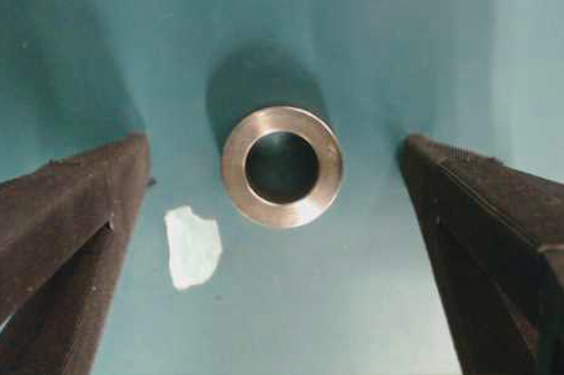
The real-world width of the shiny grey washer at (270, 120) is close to 2 centimetres.
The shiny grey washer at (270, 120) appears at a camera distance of 15 centimetres.
